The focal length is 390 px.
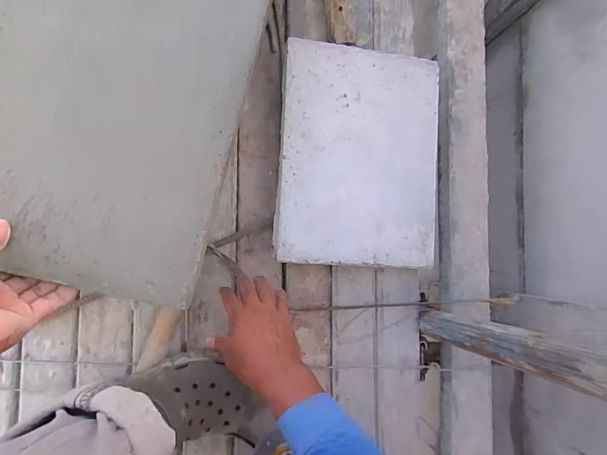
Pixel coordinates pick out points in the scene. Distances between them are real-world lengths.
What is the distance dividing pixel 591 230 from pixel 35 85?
3.172 ft

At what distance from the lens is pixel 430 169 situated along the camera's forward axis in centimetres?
66.3

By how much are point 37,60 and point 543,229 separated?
1.00 meters

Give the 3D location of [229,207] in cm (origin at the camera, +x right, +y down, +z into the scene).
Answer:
(-12.6, -3.3, 66.1)

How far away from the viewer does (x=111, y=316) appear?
61.4cm

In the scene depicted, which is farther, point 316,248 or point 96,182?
point 316,248

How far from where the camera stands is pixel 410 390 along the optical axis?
2.249 ft

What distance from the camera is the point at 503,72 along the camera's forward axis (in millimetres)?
1069

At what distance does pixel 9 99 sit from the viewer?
466 millimetres

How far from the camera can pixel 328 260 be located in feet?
2.00

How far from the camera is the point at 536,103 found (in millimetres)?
951

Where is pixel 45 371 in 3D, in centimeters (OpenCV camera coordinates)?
(-39.5, 22.1, 59.1)

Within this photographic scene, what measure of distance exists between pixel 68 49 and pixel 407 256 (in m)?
0.56

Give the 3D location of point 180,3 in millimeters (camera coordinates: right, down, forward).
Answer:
(-167, -304, 531)

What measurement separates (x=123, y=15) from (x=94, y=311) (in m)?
0.43

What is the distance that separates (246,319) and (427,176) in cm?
37.9

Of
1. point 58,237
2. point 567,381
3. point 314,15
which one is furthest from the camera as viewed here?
point 314,15

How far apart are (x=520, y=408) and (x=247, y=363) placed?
0.78m

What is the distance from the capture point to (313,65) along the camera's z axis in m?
0.63

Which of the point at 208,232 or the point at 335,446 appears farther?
the point at 208,232

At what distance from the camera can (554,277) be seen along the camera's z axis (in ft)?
2.88

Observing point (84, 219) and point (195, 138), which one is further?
point (195, 138)

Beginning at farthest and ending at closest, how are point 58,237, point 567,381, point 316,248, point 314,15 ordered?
1. point 314,15
2. point 316,248
3. point 58,237
4. point 567,381
